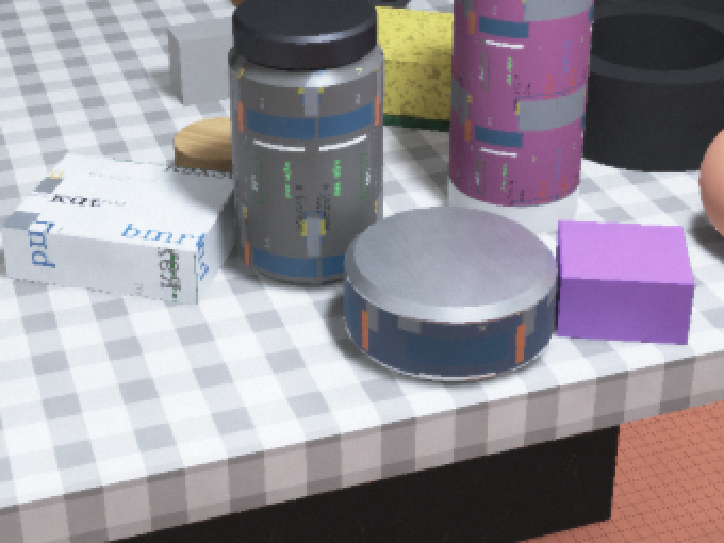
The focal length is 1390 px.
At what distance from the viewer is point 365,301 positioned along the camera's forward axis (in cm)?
54.1

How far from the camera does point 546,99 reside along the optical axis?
1.984ft

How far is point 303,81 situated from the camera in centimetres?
54.7

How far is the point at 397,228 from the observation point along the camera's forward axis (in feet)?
1.890

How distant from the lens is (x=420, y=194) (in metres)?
0.673

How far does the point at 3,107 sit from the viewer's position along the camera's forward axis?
757 millimetres

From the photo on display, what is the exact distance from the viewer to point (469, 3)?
59.4 centimetres
